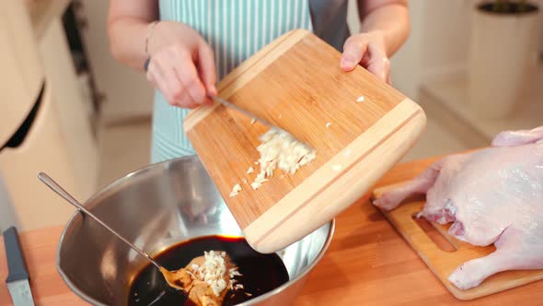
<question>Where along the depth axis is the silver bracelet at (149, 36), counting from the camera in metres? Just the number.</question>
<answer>0.976</answer>
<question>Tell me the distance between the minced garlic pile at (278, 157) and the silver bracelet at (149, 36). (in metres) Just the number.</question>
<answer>0.261</answer>
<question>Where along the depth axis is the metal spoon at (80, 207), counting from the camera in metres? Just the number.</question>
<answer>0.825</answer>
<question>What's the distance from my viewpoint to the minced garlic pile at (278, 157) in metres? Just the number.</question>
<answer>0.831</answer>
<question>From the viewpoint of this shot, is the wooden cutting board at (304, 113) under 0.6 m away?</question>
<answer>No</answer>
